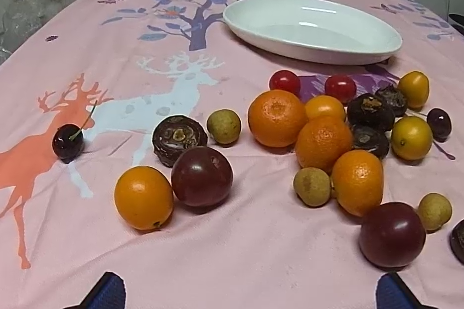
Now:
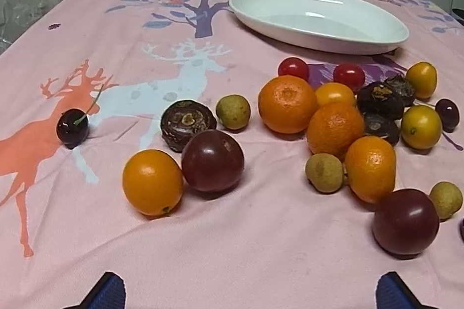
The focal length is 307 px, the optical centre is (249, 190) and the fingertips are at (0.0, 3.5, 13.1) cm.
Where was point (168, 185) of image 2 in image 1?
[158, 201]
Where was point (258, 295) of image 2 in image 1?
[250, 306]
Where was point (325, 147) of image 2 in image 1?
[313, 161]
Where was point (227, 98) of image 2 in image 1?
[217, 113]
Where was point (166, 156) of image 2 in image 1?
[156, 173]
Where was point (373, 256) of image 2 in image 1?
[360, 269]
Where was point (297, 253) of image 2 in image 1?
[285, 266]
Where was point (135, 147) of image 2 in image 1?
[128, 162]
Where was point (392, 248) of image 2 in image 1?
[379, 261]
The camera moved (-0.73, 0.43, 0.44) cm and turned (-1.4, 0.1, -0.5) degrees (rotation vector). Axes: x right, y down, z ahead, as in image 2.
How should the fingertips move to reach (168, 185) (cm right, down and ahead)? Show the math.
In image 1: (158, 201)
Lens distortion: small
With the camera's turn undone = (158, 201) rotated by (1.4, -0.1, 0.5) degrees = (157, 193)
Parallax in x = 157 - 168 = -11 px
Pixels from centre = 157 - 249 = -92 px
Depth = (focal length * move right - pixels from centre * move ahead) / parallax = (307 * (-0.73) - (-92) * 0.44) / (-11) = (-224.11 - (-40.48)) / (-11) = -183.63 / (-11) = 16.7 cm
Right of the camera = (x - centre x) * depth / focal length = (168 - 249) * 16.7 / 307 = -4.4 cm
Down from the camera = (y - centre y) * depth / focal length = (185 - 190) * 16.7 / 307 = -0.3 cm
From the fingertips = (right, down, depth) - fingertips = (-4.4, -0.3, 16.7) - (0.0, 3.5, 13.1) = (-4.4, -3.8, 3.6) cm
Between the fingers? no
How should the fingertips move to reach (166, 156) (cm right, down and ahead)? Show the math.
In image 1: (156, 173)
Lens distortion: small
With the camera's turn undone = (156, 173) rotated by (1.4, -0.1, 0.5) degrees = (155, 165)
Parallax in x = 155 - 166 = -11 px
Pixels from centre = 155 - 249 = -94 px
Depth = (focal length * move right - pixels from centre * move ahead) / parallax = (307 * (-0.73) - (-94) * 0.44) / (-11) = (-224.11 - (-41.36)) / (-11) = -182.75 / (-11) = 16.6 cm
Right of the camera = (x - centre x) * depth / focal length = (166 - 249) * 16.6 / 307 = -4.5 cm
Down from the camera = (y - centre y) * depth / focal length = (156 - 190) * 16.6 / 307 = -1.8 cm
From the fingertips = (right, down, depth) - fingertips = (-4.5, -1.8, 16.6) - (0.0, 3.5, 13.1) = (-4.5, -5.3, 3.5) cm
Between the fingers? no
